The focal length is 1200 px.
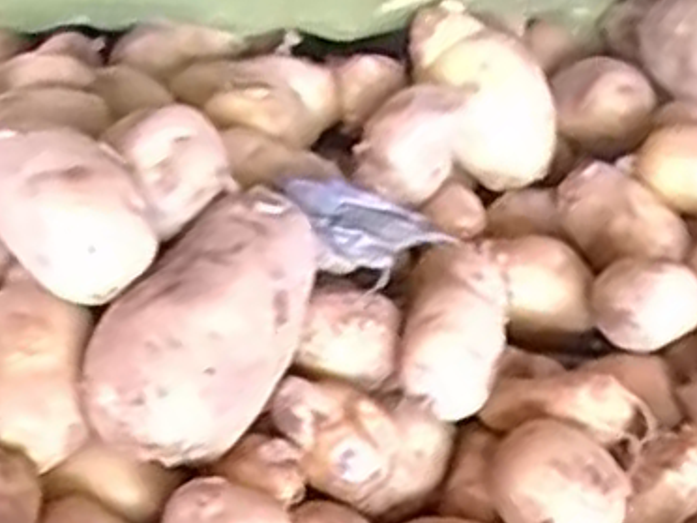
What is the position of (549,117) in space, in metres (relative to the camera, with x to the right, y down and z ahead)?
(0.120, -0.086, 0.706)

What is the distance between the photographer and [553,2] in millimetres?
754

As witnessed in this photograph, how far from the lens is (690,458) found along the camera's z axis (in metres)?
0.532

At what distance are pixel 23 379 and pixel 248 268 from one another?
0.101 m

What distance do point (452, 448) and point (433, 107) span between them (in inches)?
7.85

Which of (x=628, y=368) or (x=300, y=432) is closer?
(x=300, y=432)

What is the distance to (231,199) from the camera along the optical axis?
53.4 cm

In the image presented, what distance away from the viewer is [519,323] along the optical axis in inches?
24.85

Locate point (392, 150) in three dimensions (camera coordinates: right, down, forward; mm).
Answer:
(24, -61, 656)

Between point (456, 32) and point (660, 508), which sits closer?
point (660, 508)

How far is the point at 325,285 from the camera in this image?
1.878 ft

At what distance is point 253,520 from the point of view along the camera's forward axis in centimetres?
46.8

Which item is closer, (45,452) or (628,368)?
(45,452)

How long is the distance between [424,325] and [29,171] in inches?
7.20

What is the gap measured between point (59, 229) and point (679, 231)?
343 mm

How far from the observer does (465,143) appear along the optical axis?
68.9 centimetres

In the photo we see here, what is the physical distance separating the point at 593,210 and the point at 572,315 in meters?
0.063

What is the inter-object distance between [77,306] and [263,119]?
17.5 centimetres

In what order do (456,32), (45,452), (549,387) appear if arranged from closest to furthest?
1. (45,452)
2. (549,387)
3. (456,32)

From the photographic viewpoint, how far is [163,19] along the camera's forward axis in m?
0.698

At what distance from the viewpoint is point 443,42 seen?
27.73 inches

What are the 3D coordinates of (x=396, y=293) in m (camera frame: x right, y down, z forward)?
(0.025, 0.016, 0.619)

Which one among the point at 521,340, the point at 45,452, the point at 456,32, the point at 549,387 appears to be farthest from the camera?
the point at 456,32
